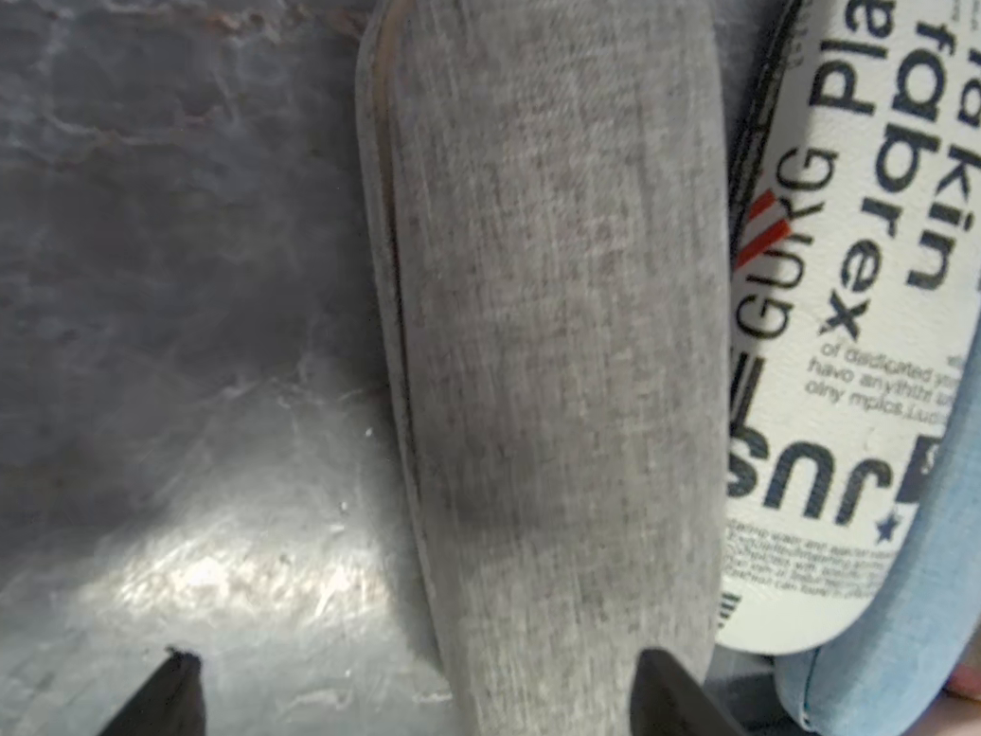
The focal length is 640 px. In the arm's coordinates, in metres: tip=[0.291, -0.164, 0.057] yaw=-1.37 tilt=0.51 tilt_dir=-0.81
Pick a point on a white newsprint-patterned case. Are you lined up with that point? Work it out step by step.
White newsprint-patterned case: pixel (865, 239)
Where the gripper would land: (317, 548)
Gap right in the picture ≈ 0.108 m
Gap up in the picture ≈ 0.058 m
Picture right, in the arm's axes = (cos(yaw), sin(yaw)) = (cos(-1.37), sin(-1.37)) = (0.199, -0.980)
Picture up, in the arm's axes = (-sin(yaw), cos(yaw)) = (0.980, 0.199)
Move = gap right × picture right + gap up × picture up = 0.108 × (0.199, -0.980) + 0.058 × (0.980, 0.199) = (0.078, -0.094) m
Target = tip + move = (0.291, -0.164) + (0.078, -0.094) = (0.369, -0.258) m
Distance to move = √(0.078² + (-0.094)²) = 0.122 m
Lined up (within 0.02 m)? 0.122 ≥ 0.02, so no
